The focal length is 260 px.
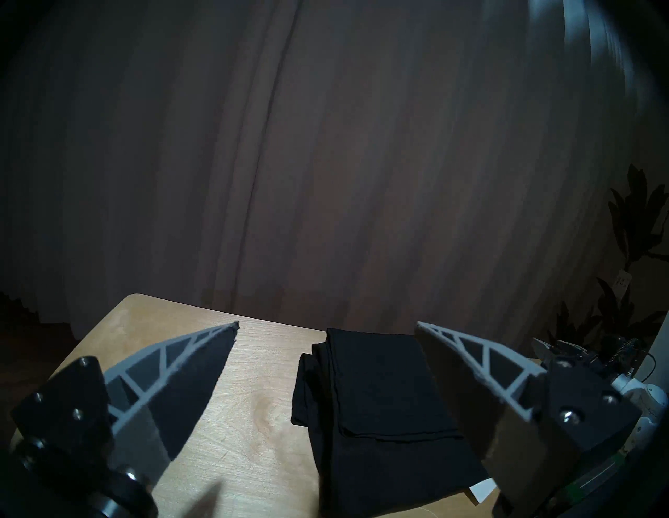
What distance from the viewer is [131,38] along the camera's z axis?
0.634 metres

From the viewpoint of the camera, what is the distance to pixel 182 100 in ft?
2.442

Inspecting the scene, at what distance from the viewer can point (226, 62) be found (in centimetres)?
72.1

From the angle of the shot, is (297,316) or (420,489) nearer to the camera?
(420,489)

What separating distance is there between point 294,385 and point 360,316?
0.816 meters

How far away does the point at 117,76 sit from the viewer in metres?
0.676

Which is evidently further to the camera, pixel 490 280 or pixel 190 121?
pixel 490 280

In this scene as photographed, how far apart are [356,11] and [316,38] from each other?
0.170 m

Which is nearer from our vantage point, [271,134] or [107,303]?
[271,134]

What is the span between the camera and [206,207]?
87.5 centimetres

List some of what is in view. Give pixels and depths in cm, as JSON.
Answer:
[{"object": "shirt", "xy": [380, 416], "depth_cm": 31.0}]

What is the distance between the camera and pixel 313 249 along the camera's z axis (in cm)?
99.2

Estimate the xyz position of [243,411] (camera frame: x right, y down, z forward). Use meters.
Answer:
(-0.102, 0.182, 0.281)

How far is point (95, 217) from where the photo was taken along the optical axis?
32.74 inches

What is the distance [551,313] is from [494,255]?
598 mm

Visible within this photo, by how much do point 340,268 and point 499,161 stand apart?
0.764m

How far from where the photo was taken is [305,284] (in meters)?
1.042

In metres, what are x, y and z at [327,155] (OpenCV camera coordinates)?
(-0.009, -0.359, 0.876)
